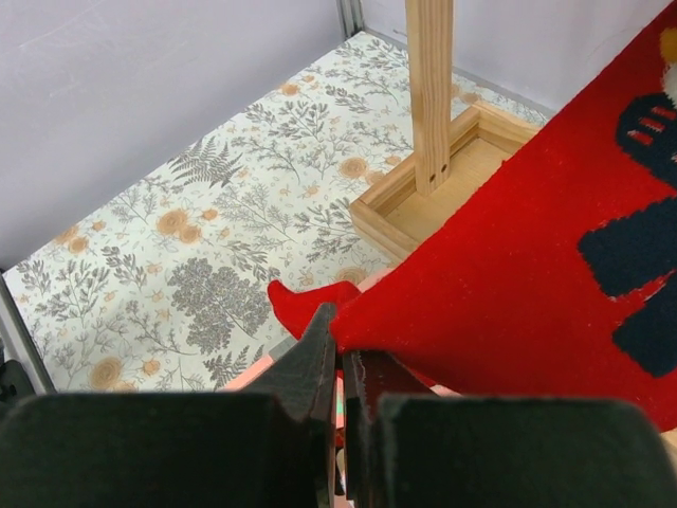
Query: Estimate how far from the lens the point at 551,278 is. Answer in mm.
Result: 104
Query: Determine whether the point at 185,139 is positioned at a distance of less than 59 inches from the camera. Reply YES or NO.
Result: YES
